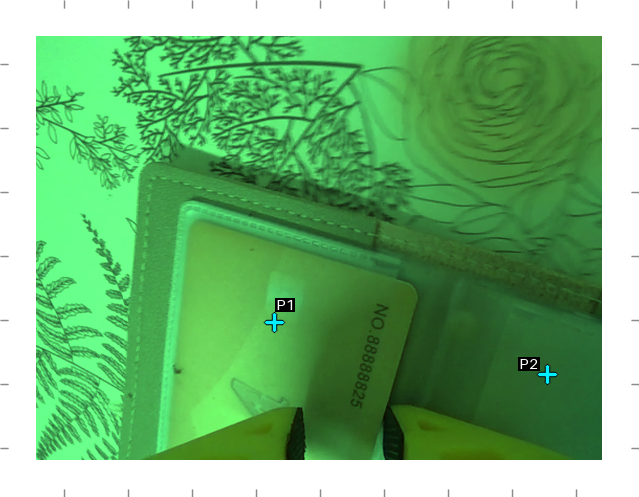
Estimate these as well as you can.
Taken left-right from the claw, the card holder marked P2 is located 0.04 m to the right.
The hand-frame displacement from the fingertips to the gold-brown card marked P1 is 0.02 m to the left, 0.02 m up and 0.01 m forward.
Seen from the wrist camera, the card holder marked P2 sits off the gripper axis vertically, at 0.02 m up.
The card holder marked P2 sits 0.07 m from the camera.
